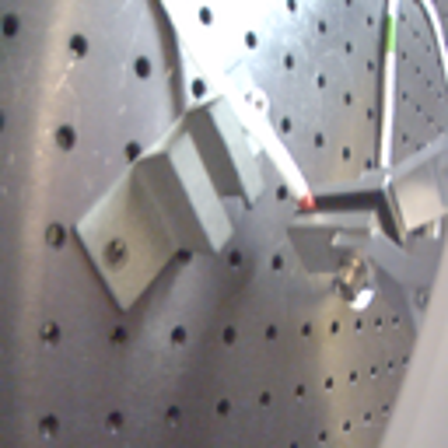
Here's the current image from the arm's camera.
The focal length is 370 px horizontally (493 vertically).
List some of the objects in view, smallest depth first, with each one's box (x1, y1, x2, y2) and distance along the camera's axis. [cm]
grey metal bracket: [77, 98, 262, 312], 11.8 cm
silver screw: [105, 238, 126, 266], 13.0 cm
white cable: [378, 0, 399, 168], 22.0 cm

